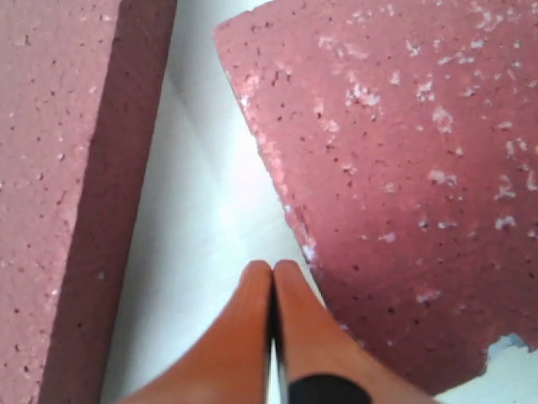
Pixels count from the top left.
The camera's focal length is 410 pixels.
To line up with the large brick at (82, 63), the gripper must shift left.
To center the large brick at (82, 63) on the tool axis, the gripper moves 2.2 inches to the left and 2.4 inches up.
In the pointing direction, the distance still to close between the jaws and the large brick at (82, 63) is 0.9 inches.
